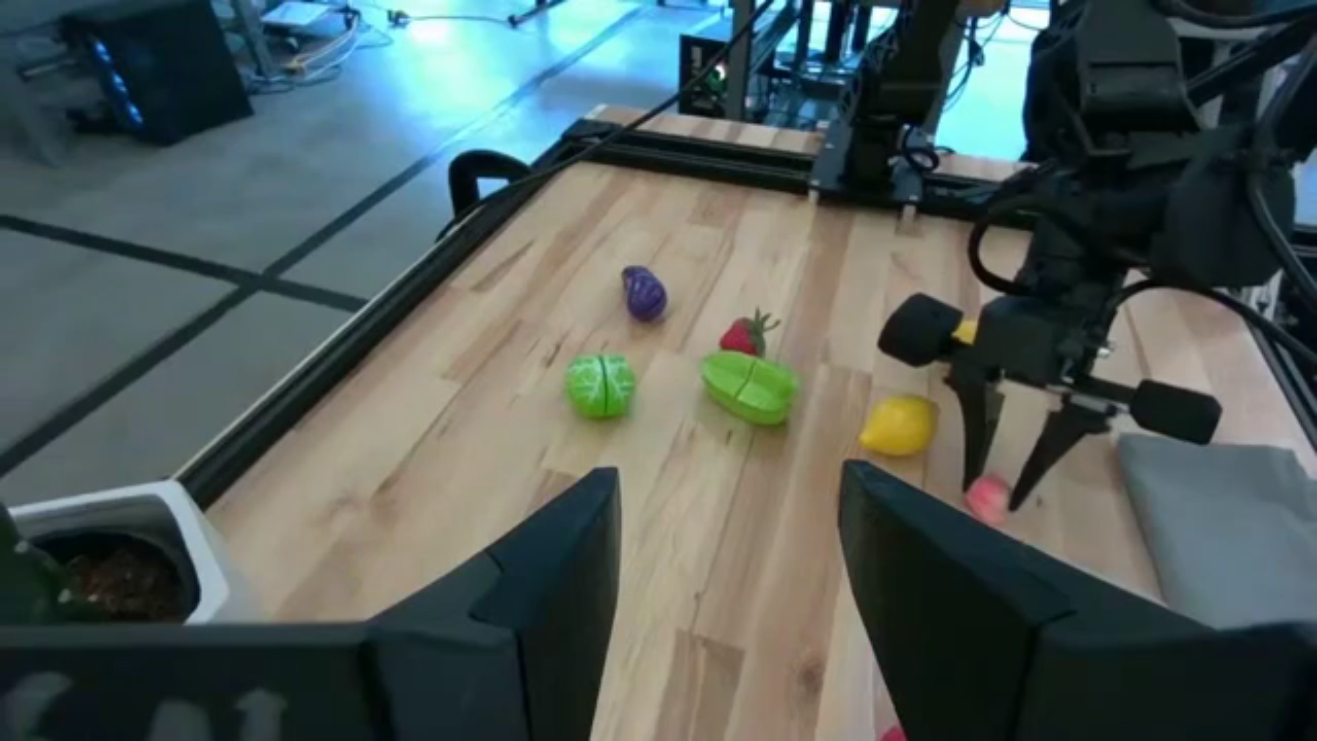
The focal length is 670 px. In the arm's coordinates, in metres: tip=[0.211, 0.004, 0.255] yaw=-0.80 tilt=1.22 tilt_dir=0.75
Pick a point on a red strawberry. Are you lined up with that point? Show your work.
Red strawberry: pixel (743, 338)
Going straight down, the gripper lands: below the picture
Offset right in the picture ~ 0.065 m
Offset up in the picture ~ 0.363 m
Picture right, in the arm's axes = (cos(yaw), sin(yaw)) = (cos(-0.80), sin(-0.80)) = (0.697, -0.717)
Picture up, in the arm's axes = (-sin(yaw), cos(yaw)) = (0.717, 0.697)
Move = offset right * picture right + offset up * picture up = 0.065 * (0.697, -0.717) + 0.363 * (0.717, 0.697) = (0.306, 0.206) m
New position = tip + move = (0.211, 0.004) + (0.306, 0.206) = (0.517, 0.210) m
Distance to move = sqrt(0.306**2 + 0.206**2) = 0.369 m
Lined up (within 0.02 m)? 0.369 >= 0.02, so no
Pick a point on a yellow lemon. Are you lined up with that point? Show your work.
Yellow lemon: pixel (902, 418)
Going straight down, the gripper lands: below the picture
Offset right in the picture ~ 0.163 m
Offset up in the picture ~ 0.258 m
Picture right, in the arm's axes = (cos(yaw), sin(yaw)) = (cos(-0.80), sin(-0.80)) = (0.697, -0.717)
Picture up, in the arm's axes = (-sin(yaw), cos(yaw)) = (0.717, 0.697)
Move = offset right * picture right + offset up * picture up = 0.163 * (0.697, -0.717) + 0.258 * (0.717, 0.697) = (0.299, 0.063) m
New position = tip + move = (0.211, 0.004) + (0.299, 0.063) = (0.510, 0.067) m
Distance to move = sqrt(0.299**2 + 0.063**2) = 0.306 m
Lined up (within 0.02 m)? 0.306 >= 0.02, so no
